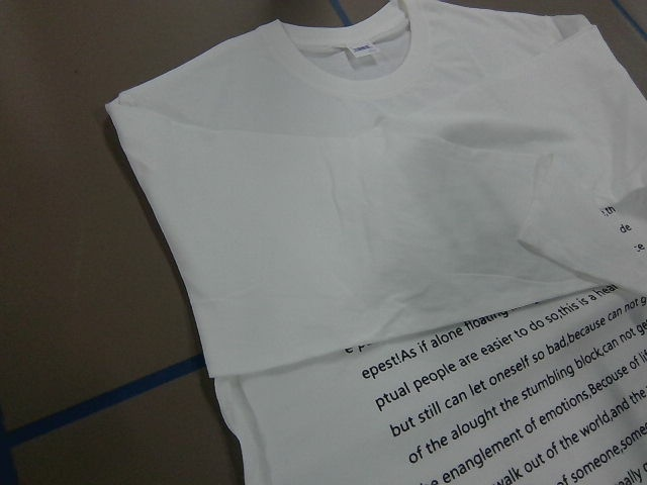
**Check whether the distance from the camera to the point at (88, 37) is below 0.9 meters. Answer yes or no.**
yes

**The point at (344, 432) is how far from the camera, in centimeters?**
33.2 centimeters

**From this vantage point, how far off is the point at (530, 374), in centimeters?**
37.6 centimeters

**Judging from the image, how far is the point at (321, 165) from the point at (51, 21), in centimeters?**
28.3 centimeters

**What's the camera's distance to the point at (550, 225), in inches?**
17.4 inches

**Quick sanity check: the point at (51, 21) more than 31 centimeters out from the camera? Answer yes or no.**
yes

